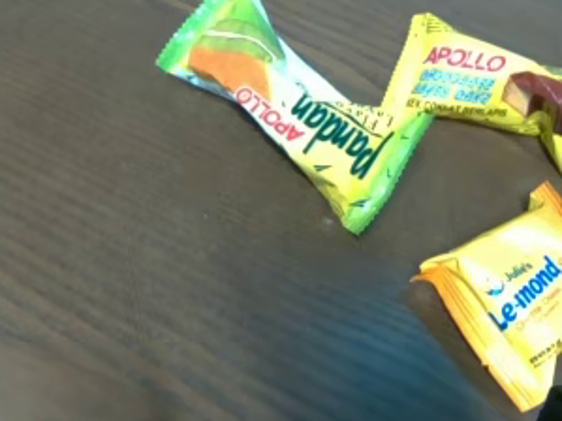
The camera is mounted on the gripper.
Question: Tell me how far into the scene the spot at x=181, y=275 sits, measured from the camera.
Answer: 8.9 inches.

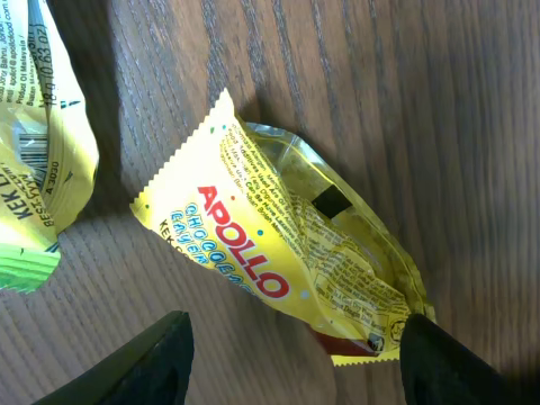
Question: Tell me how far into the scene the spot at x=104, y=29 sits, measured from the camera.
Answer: 4.3 inches.

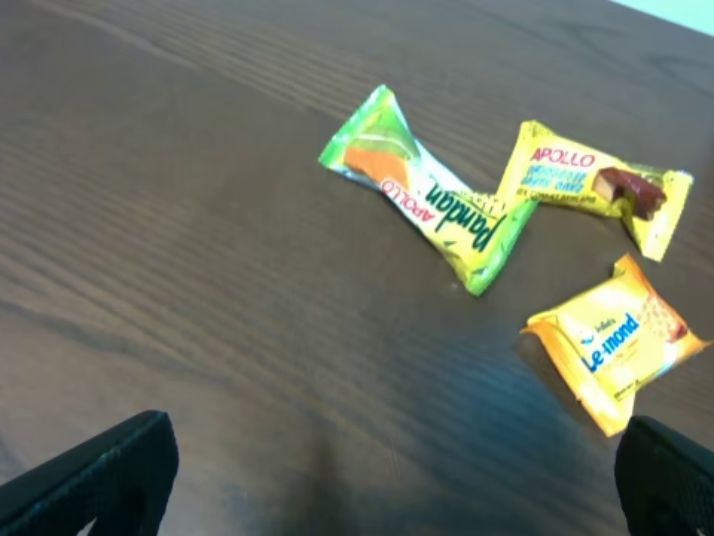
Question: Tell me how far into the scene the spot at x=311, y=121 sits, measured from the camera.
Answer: 12.4 inches.

